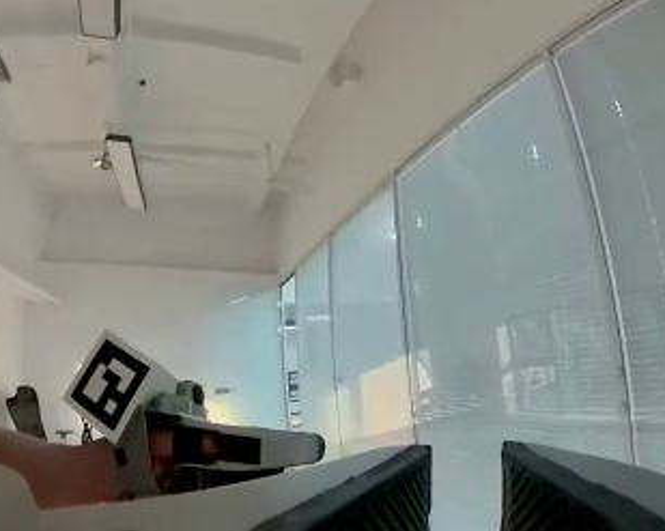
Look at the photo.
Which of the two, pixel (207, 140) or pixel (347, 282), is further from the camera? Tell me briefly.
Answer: Pixel (207, 140) sits farther back.
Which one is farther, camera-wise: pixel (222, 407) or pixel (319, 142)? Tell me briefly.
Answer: It's pixel (222, 407).
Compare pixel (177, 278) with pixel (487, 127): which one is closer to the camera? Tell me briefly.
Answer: Closer: pixel (487, 127)
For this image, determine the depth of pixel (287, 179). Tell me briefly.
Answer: 418cm from the camera.
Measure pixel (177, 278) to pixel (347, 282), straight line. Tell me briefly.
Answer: It's about 280cm.
